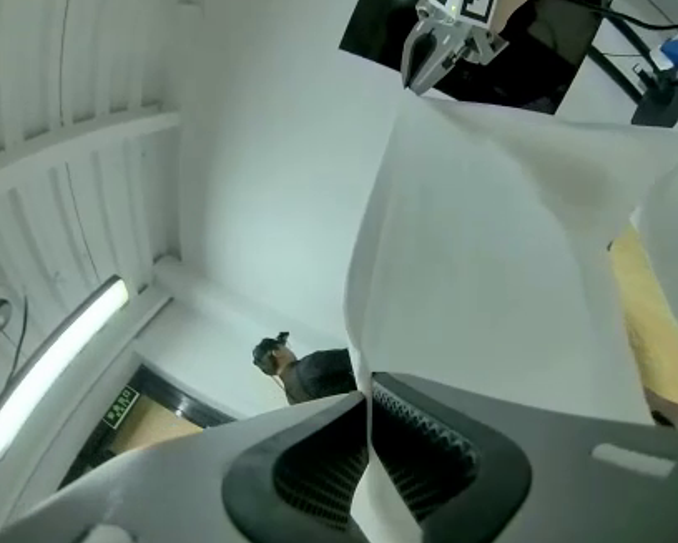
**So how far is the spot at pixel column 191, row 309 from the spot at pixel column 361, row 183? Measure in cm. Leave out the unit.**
193.5

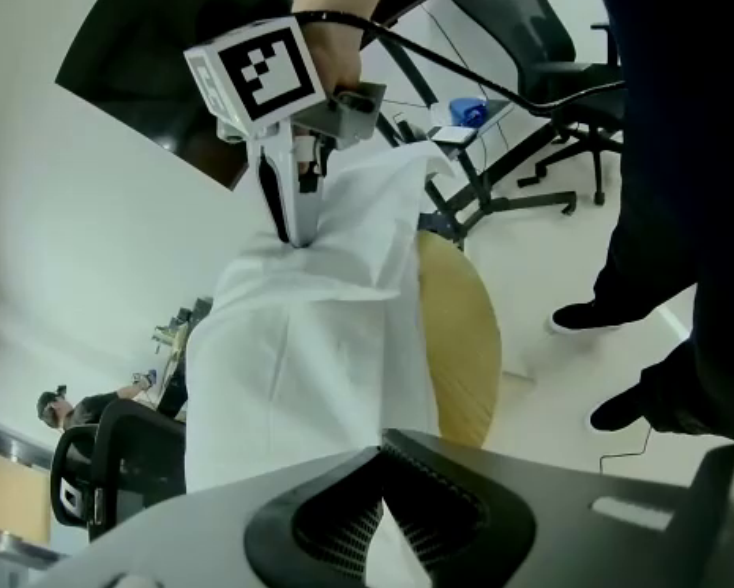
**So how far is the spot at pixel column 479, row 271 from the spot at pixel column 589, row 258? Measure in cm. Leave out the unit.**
49.3

